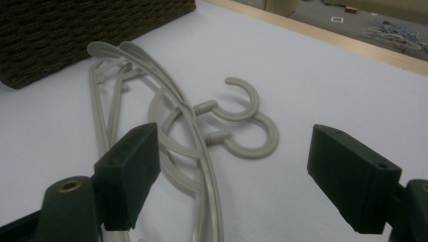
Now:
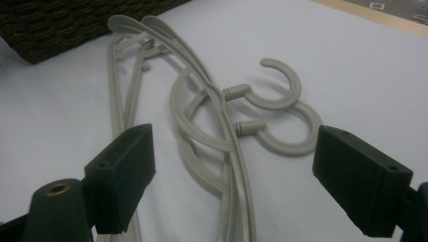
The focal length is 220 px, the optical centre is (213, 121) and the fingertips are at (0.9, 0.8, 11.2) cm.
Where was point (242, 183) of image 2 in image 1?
[211, 183]
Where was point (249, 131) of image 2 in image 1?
[217, 140]
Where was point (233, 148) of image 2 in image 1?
[203, 155]
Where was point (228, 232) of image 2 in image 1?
[201, 224]
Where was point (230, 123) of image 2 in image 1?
[200, 134]
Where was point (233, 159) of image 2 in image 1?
[203, 164]
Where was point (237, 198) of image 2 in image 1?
[207, 195]
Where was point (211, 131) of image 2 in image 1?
[185, 142]
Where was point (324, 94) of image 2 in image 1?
[280, 105]
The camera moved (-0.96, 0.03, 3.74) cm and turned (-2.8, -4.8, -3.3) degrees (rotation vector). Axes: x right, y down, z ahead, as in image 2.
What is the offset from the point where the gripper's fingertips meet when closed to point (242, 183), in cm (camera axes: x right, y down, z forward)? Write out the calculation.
In image 1: (211, 183)
Lens distortion: small
Corrected for the turn = (211, 183) rotated by (2.8, 4.8, 3.3) degrees = (226, 172)
Parallax in x = 226 - 242 = -16 px
Pixels from centre = 226 - 213 = 13 px
Depth = (focal length * move right - pixels from centre * move ahead) / parallax = (220 * (-0.96) - 13 * 3.74) / (-16) = (-211.2 - 48.62) / (-16) = -259.82 / (-16) = 16.2 cm
Right of the camera = (x - centre x) * depth / focal length = (242 - 213) * 16.2 / 220 = 2.1 cm
Down from the camera = (y - centre y) * depth / focal length = (183 - 121) * 16.2 / 220 = 4.6 cm
From the fingertips = (right, down, depth) - fingertips = (2.1, 4.6, 16.2) - (0.9, 0.8, 11.2) = (1.2, 3.8, 5.0) cm
Would closing now pinch that exact spot? no
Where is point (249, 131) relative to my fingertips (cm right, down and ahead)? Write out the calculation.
In image 1: (217, 140)
Lens distortion: small
Corrected for the turn = (217, 140) rotated by (2.8, 4.8, 3.3) degrees = (235, 130)
Parallax in x = 235 - 249 = -14 px
Pixels from centre = 235 - 213 = 22 px
Depth = (focal length * move right - pixels from centre * move ahead) / parallax = (220 * (-0.96) - 22 * 3.74) / (-14) = (-211.2 - 82.28) / (-14) = -293.48 / (-14) = 21.0 cm
Right of the camera = (x - centre x) * depth / focal length = (249 - 213) * 21.0 / 220 = 3.4 cm
Down from the camera = (y - centre y) * depth / focal length = (131 - 121) * 21.0 / 220 = 1.0 cm
From the fingertips = (right, down, depth) - fingertips = (3.4, 1.0, 21.0) - (0.9, 0.8, 11.2) = (2.5, 0.2, 9.8) cm
Would closing now pinch that exact spot? no
